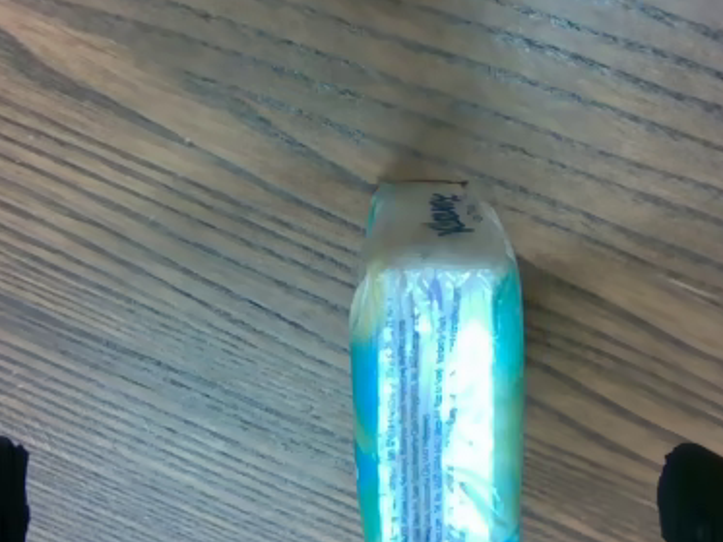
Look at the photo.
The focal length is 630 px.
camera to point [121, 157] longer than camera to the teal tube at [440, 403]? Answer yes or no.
yes
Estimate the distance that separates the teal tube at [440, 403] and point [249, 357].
2.9 inches
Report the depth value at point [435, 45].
5.3 inches
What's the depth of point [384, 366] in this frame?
4.1 inches
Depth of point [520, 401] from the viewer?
4.2 inches
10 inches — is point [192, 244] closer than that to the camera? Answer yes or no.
yes
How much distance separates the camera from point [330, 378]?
6.5 inches
